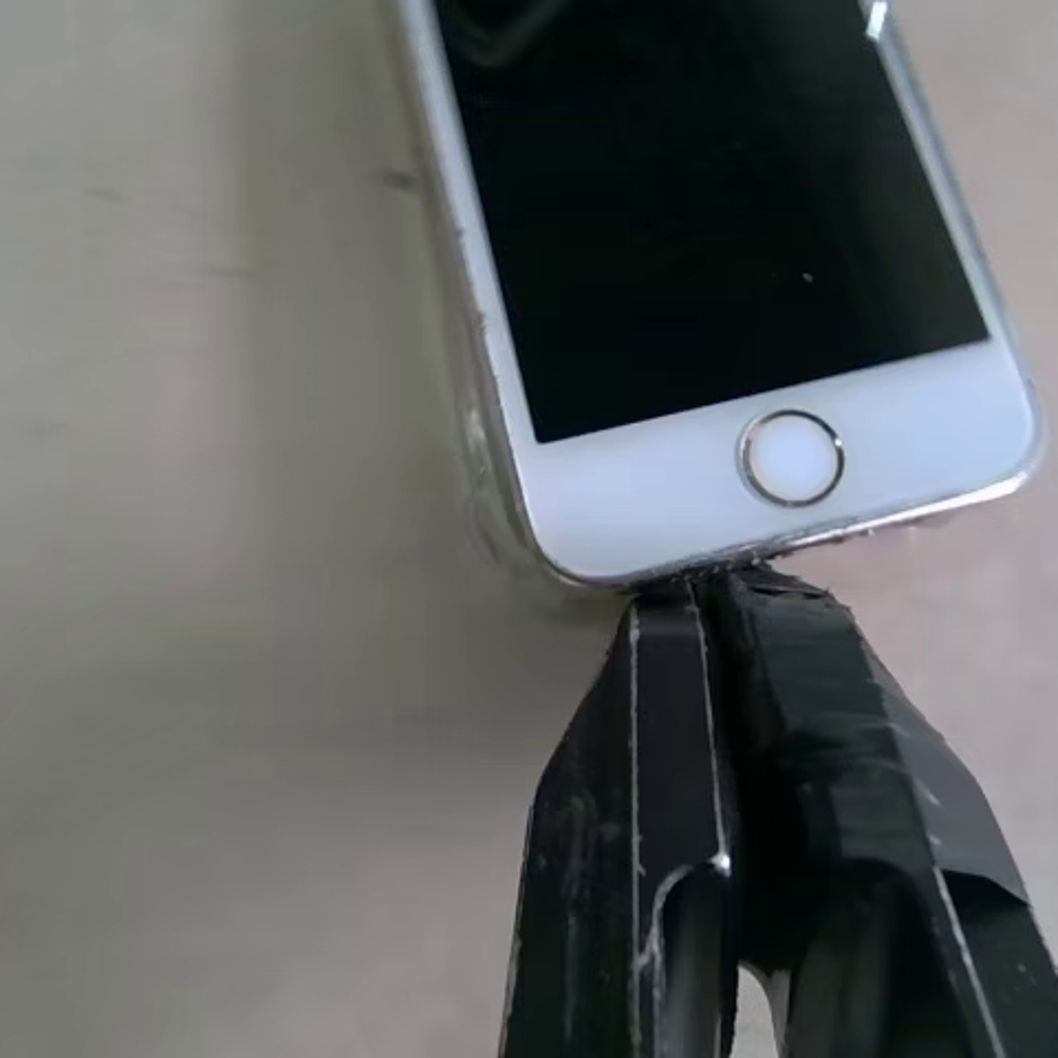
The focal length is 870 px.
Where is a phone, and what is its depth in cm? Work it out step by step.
Pixel: (741, 342)
Opposite edges: (458, 302), (967, 219)
Span in pixels = √((967 - 458)² + (302 - 219)²) = 516 px
True span ≈ 6.4 cm
Depth = focal length · true span / span in pixels = 870 · 6.4 / 516 = 10.8 cm
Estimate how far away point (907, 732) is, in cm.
6.4
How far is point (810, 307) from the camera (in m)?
0.101
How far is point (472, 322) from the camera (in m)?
0.096
